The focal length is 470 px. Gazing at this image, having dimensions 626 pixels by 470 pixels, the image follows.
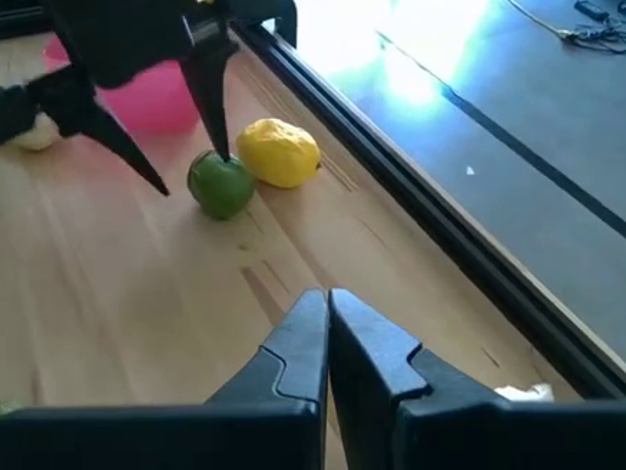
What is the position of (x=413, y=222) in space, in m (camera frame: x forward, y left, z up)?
(0.364, -0.077, 0.009)

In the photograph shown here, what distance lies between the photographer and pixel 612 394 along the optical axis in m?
0.273

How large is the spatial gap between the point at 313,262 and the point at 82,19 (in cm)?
20.2

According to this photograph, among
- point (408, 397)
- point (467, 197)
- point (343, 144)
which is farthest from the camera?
point (467, 197)

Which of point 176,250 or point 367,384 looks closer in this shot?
point 367,384

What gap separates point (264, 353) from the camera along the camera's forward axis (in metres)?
0.073

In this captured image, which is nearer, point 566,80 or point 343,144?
point 343,144

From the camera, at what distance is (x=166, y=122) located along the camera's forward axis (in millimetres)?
399

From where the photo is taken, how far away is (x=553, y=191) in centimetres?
174.1

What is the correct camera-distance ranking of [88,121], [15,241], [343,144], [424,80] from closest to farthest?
1. [88,121]
2. [15,241]
3. [343,144]
4. [424,80]

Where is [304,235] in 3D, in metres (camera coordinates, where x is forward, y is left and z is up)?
(0.345, 0.007, 0.000)

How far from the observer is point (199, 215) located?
0.349m

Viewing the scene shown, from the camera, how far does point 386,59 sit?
7.524 feet

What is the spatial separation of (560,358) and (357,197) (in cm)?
17.9

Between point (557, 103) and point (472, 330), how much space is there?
2189 mm

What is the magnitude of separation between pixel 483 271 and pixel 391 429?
0.282 m

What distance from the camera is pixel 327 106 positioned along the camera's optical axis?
0.429m

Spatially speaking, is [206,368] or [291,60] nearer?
[206,368]

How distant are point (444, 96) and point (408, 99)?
17.3 cm

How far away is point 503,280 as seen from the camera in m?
0.318

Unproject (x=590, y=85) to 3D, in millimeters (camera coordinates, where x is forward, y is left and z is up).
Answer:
(2268, -1323, 715)

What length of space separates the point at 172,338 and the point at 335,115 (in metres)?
0.245

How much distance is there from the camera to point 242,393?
0.061 metres
